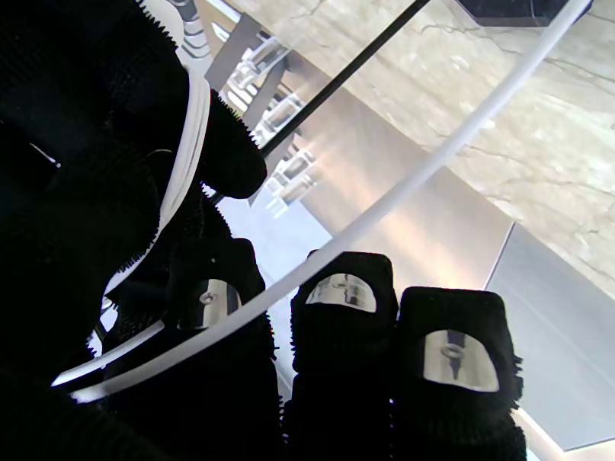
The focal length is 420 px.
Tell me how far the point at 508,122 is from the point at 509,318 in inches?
8.23

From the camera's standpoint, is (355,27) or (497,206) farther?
(497,206)

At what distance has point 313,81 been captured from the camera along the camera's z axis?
55.5 centimetres

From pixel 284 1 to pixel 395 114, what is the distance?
0.173 meters

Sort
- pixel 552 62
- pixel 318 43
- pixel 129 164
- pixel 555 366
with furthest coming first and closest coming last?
pixel 318 43
pixel 555 366
pixel 552 62
pixel 129 164

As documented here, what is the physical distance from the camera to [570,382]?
40.4 cm

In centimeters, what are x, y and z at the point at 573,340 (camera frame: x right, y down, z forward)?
(23.4, 9.8, 41.0)

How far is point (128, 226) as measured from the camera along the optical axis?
0.241 feet

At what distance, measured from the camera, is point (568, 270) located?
410 millimetres

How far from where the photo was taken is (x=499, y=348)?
0.080 m

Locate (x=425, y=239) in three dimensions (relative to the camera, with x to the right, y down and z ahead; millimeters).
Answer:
(122, 10, 468)

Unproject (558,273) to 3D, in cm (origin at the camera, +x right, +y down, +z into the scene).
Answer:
(22.8, 4.0, 42.2)

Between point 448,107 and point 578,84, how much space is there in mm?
124

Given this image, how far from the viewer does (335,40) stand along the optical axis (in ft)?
1.404

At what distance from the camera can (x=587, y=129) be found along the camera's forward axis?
25.1 cm

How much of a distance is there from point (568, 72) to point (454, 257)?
0.251 meters

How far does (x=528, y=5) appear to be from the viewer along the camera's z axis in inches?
7.74

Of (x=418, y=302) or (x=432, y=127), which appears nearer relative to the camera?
(x=418, y=302)

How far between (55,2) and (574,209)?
33.8 centimetres

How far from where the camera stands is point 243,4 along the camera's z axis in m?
0.574

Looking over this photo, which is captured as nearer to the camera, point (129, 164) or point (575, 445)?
point (129, 164)

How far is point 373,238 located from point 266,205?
0.447ft

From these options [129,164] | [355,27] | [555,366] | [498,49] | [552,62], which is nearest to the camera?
[129,164]
